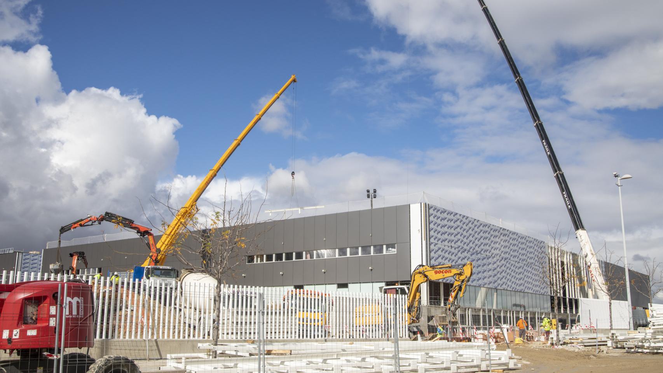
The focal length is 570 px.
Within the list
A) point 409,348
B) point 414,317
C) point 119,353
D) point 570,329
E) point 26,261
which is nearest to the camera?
point 119,353

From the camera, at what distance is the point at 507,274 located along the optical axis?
4312 cm

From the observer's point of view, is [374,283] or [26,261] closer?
[374,283]

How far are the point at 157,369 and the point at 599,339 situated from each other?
23.6m

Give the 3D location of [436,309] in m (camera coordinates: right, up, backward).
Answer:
(5.62, -6.60, -30.47)

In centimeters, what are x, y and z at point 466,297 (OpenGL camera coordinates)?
(866, -711, -3638)

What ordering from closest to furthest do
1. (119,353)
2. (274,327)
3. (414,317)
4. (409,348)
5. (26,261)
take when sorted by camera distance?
1. (119,353)
2. (409,348)
3. (274,327)
4. (414,317)
5. (26,261)

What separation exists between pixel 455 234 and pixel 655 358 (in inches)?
663

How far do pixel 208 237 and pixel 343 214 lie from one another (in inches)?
654

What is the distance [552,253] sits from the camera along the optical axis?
167ft

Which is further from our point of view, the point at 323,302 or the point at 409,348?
the point at 323,302

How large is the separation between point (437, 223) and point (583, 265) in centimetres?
2187

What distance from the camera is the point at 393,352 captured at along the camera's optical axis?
56.3 feet

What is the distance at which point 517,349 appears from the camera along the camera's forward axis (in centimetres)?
2486

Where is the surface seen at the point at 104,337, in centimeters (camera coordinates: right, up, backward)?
(-625, -416, -1562)

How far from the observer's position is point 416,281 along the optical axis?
28.1m

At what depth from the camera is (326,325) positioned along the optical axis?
23797 mm

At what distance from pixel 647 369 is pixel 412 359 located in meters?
7.47

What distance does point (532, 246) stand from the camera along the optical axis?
47969 millimetres

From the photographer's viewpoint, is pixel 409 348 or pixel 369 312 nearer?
pixel 409 348

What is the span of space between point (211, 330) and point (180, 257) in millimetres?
2742

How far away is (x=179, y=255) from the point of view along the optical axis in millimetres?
20609

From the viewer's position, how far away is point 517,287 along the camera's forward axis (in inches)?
1748
